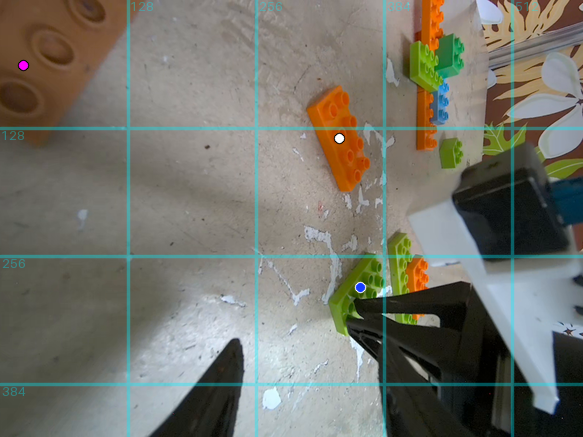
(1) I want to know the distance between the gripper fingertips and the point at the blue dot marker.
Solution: 4.3 inches
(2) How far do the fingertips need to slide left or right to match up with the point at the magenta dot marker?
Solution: Left by 3.1 inches
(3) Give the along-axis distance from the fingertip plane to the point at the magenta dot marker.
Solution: 0.5 inches
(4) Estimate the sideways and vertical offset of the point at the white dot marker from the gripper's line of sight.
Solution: Right by 0.7 inches, up by 2.2 inches
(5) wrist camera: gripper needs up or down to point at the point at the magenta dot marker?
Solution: Up
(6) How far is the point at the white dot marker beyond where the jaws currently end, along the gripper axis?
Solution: 4.1 inches
